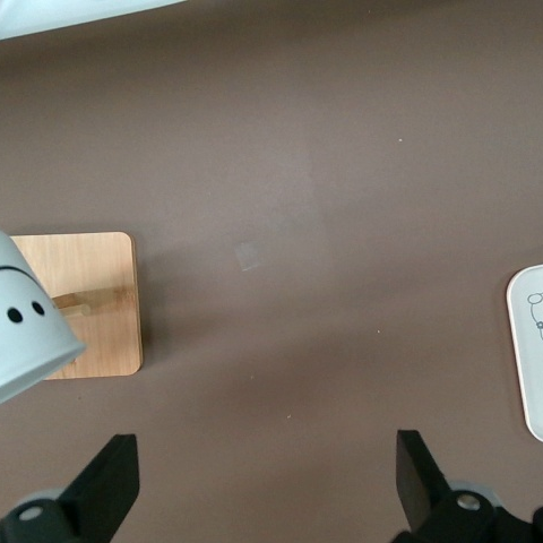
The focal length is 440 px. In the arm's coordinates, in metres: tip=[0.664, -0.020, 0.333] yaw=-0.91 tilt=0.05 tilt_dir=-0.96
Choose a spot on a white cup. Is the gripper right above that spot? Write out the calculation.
White cup: pixel (1, 334)
Spot straight below the gripper: (274, 305)
Error right in the picture ≈ -0.145 m
Error up in the picture ≈ 0.029 m (measured in the arm's xy plane; from this camera angle, the point appears below the landing spot)
Picture right, in the arm's axes = (cos(yaw), sin(yaw)) = (cos(-0.91), sin(-0.91)) = (0.614, -0.790)
Picture up, in the arm's axes = (-sin(yaw), cos(yaw)) = (0.790, 0.614)
Move = error right × picture right + error up × picture up = -0.145 × (0.614, -0.790) + 0.029 × (0.790, 0.614) = (-0.066, 0.132) m
Goal = tip + move = (0.664, -0.020) + (-0.066, 0.132) = (0.598, 0.112) m
Length of the move = √((-0.066)² + 0.132²) = 0.148 m
Lined up (within 0.02 m)? 0.148 ≥ 0.02, so no
